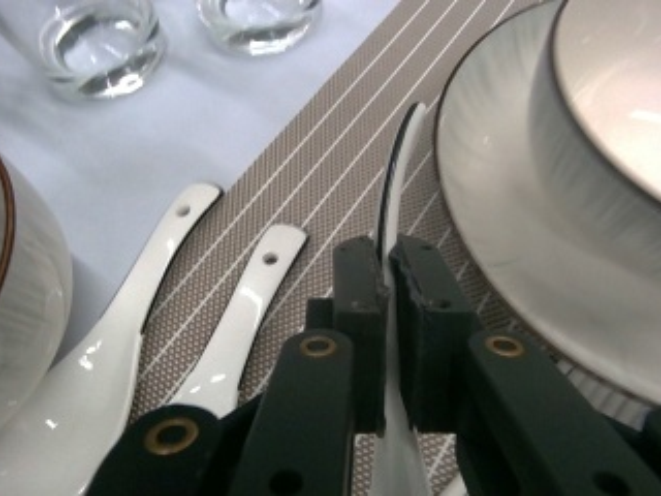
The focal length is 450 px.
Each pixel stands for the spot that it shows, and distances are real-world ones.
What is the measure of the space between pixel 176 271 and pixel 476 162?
0.427 ft

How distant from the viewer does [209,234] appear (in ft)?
0.619

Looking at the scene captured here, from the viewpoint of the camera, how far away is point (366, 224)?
185 mm

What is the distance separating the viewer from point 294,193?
0.637ft

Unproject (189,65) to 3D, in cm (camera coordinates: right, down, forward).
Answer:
(-7.3, -9.4, 23.2)

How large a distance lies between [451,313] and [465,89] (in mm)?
133

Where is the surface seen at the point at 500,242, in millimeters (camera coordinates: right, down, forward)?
(67, -2, 176)

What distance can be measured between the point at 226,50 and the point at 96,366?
0.165 metres

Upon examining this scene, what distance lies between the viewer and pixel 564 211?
0.438ft

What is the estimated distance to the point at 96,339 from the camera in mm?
161

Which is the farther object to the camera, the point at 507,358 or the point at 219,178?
the point at 219,178

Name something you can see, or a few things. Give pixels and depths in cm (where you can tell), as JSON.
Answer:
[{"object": "thin white ceramic spoon", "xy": [399, 176]}, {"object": "striped mat", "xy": [319, 156], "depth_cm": 20.1}, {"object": "plate", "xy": [513, 207], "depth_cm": 18.3}]

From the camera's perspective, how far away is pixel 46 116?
224 millimetres

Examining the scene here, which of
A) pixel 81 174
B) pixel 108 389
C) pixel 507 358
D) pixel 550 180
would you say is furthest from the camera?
pixel 81 174

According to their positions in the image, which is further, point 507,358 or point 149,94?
point 149,94

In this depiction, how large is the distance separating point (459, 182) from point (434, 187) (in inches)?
0.88

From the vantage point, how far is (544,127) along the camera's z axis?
125mm

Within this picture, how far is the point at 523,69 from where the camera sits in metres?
0.193
